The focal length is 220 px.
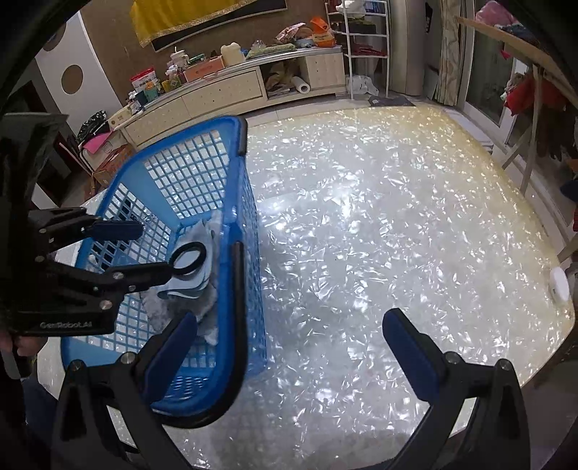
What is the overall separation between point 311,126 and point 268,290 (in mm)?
342

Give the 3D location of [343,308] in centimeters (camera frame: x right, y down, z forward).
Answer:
(5.3, 6.4, 21.4)

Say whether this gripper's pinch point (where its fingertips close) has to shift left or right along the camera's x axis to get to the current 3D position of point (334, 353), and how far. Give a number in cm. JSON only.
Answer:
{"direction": "right", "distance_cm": 4.1}

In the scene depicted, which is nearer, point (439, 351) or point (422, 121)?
point (439, 351)

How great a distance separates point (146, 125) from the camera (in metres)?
1.228

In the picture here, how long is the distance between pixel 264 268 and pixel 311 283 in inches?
2.29

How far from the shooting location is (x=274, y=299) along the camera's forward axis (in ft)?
0.763

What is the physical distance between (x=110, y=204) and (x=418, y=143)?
1.599 feet

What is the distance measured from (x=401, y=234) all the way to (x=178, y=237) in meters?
0.307

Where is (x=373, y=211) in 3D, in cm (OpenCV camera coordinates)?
(10.6, -4.3, 26.8)

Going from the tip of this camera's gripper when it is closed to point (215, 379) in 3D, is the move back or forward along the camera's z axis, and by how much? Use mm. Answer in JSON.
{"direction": "back", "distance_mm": 51}

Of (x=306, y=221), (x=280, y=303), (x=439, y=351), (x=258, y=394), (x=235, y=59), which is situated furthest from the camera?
(x=235, y=59)

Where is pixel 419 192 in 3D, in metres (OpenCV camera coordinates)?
(0.185, -0.075, 0.272)

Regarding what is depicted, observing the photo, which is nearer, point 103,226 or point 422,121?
point 103,226

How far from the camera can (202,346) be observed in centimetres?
21.0

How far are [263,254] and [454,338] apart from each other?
0.241m

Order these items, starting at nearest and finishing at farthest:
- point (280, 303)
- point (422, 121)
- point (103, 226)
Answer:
point (103, 226) → point (280, 303) → point (422, 121)

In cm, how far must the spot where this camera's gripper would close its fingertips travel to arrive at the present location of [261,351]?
8.0

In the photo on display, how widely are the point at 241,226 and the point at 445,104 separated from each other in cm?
204.8

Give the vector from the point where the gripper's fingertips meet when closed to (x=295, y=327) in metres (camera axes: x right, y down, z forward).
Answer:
(0.004, 0.046, 0.083)

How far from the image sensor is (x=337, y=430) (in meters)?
0.150

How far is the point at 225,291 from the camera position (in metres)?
0.099

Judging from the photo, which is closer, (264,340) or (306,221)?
(264,340)

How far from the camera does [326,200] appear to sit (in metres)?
0.292

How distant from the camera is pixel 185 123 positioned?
1.338 meters

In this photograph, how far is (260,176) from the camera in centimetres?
34.4

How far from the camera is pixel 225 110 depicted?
4.391 ft
